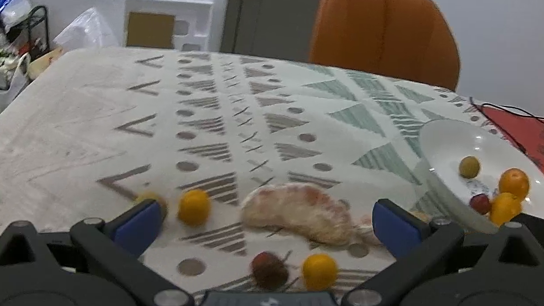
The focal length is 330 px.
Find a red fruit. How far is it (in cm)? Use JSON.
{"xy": [269, 269], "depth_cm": 19.7}
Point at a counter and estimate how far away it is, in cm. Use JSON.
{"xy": [50, 129], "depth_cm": 27.2}
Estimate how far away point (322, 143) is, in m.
0.34
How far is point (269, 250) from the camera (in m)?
0.22
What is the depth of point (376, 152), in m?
0.35
